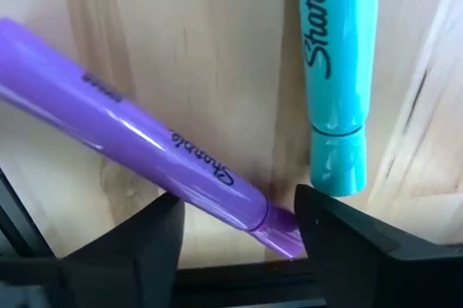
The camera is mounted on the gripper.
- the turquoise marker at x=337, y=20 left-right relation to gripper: Right
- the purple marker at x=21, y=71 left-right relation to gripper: Left
